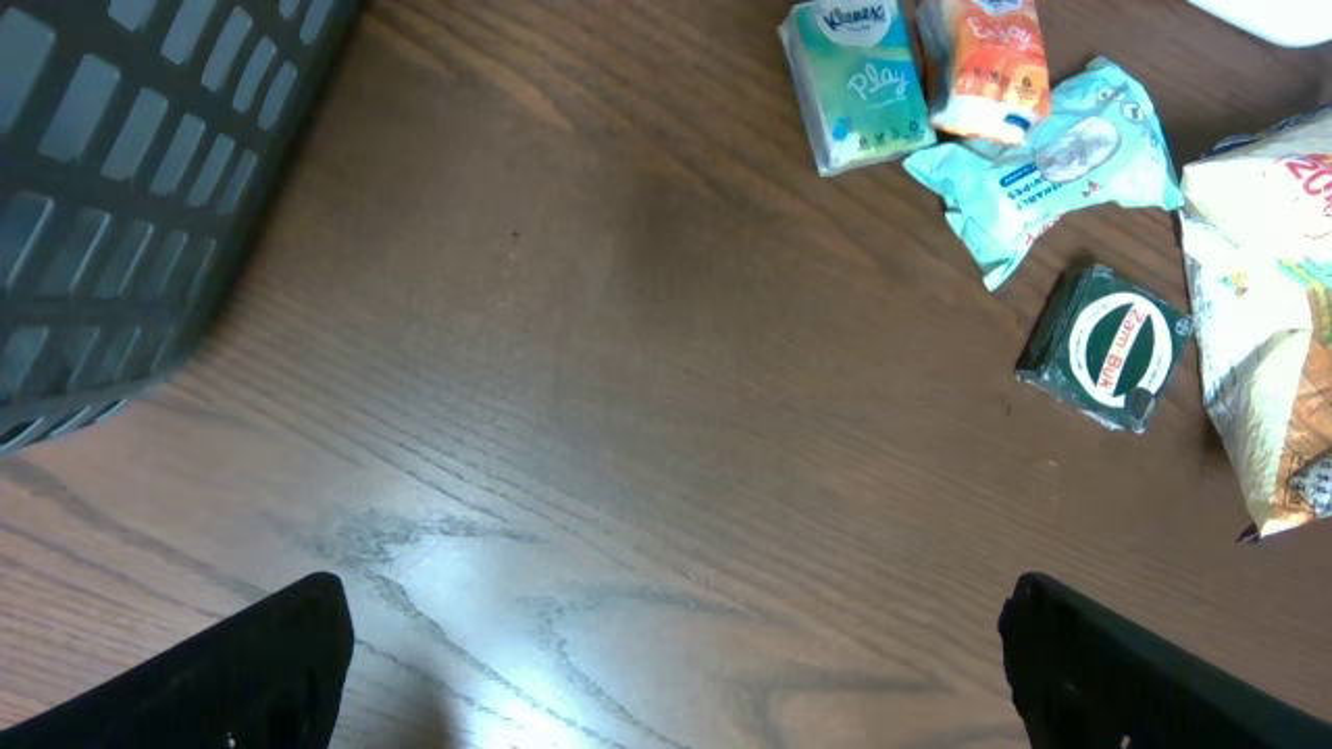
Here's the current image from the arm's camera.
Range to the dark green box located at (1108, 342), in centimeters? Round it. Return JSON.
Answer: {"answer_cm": 32}
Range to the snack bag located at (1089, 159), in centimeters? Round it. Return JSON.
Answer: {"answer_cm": 31}
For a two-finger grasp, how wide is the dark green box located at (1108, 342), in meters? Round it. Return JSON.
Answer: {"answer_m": 0.07}
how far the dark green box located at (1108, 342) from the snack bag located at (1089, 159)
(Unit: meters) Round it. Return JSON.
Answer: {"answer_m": 0.09}
